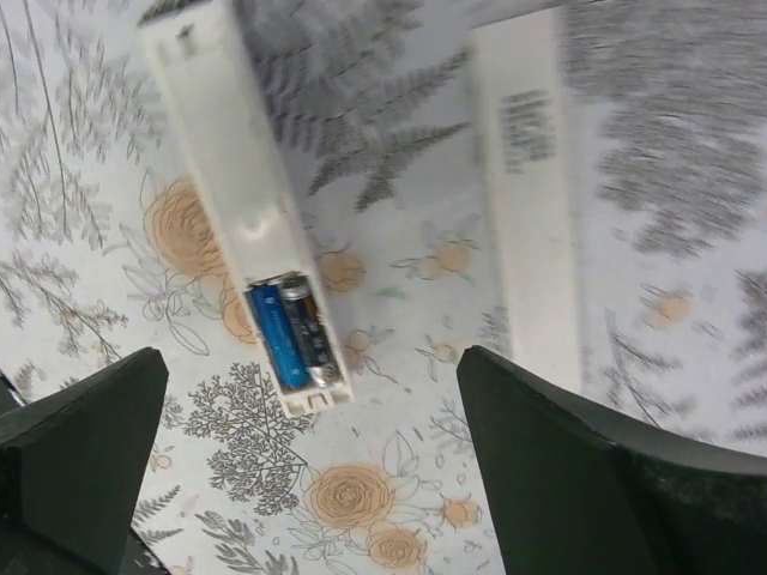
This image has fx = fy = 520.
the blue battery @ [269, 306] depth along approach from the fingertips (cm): 3.6
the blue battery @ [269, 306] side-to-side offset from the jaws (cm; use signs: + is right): -1.6
